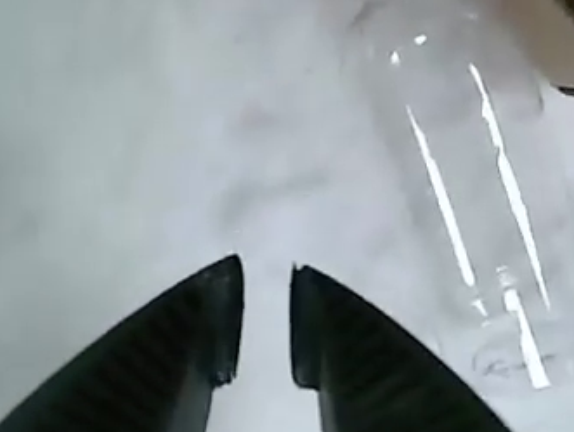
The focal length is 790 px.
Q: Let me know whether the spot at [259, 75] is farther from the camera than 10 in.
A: no
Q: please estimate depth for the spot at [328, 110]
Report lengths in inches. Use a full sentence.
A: The camera is separated from the spot at [328, 110] by 8.3 in.
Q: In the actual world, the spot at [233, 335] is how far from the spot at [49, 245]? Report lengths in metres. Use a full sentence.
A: A straight line from the spot at [233, 335] to the spot at [49, 245] would be 0.103 m long.
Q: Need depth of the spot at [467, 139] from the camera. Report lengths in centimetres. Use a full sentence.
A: The spot at [467, 139] lies at roughly 21.5 cm from the camera.
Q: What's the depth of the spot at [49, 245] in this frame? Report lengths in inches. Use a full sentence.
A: The spot at [49, 245] has a depth from the camera of 8.4 in.
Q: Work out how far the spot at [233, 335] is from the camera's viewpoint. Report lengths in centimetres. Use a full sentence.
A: The spot at [233, 335] lies at roughly 12.7 cm from the camera.
